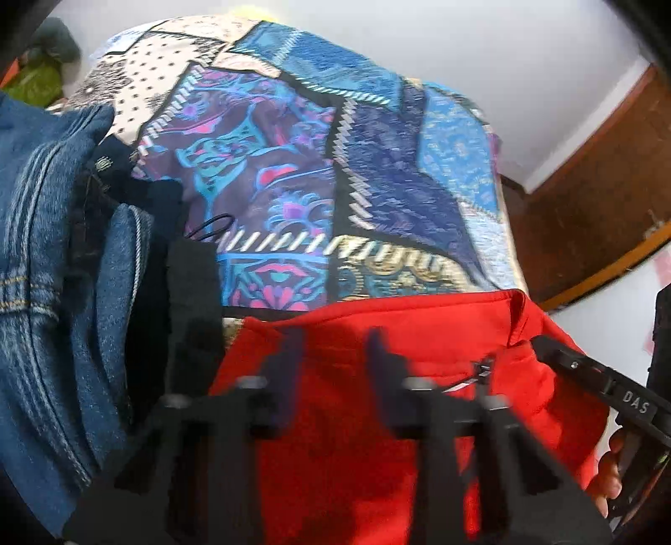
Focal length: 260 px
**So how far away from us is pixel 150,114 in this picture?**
14.6cm

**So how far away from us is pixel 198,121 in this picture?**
16.2cm

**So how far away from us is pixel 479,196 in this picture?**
33.6cm

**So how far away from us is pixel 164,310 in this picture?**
10.0cm

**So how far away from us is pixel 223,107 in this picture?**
17.2cm

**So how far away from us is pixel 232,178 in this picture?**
13.7cm

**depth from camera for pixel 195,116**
16.2cm

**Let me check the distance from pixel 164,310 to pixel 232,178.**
8.4cm

